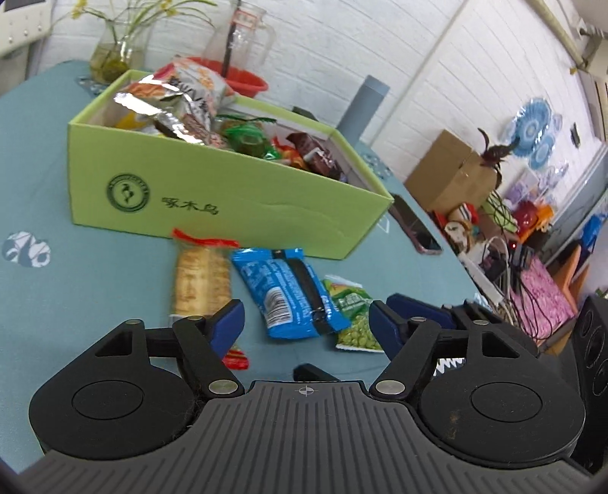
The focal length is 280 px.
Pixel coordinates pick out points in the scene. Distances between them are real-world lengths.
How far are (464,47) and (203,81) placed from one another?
2.640ft

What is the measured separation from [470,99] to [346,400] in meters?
1.006

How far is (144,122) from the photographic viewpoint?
202 millimetres

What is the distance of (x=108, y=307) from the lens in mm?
152

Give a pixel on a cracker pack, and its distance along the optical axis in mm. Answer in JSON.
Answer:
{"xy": [201, 281], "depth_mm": 183}

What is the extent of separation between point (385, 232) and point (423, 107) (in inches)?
21.92

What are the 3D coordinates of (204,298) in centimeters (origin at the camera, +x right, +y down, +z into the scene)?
(-6.9, 4.0, 17.5)

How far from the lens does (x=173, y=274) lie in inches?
7.82

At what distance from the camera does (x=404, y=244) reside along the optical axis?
1.388ft

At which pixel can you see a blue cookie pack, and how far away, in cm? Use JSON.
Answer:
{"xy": [285, 293], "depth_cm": 20.9}

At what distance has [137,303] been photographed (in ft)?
0.548

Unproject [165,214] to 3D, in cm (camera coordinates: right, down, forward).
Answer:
(-11.2, -1.8, 20.1)

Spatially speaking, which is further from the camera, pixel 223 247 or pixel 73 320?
pixel 223 247

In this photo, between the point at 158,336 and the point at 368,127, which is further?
the point at 368,127

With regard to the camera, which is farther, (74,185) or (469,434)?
(74,185)

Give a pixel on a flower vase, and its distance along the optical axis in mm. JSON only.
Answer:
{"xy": [114, 53], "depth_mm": 337}

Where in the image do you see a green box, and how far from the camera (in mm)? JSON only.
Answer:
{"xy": [236, 198], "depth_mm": 212}

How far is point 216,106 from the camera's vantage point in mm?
241

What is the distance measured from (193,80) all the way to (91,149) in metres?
0.114

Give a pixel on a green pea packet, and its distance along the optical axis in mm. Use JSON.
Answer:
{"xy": [355, 319], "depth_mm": 227}

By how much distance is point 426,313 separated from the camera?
196mm

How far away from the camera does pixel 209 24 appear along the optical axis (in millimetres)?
460
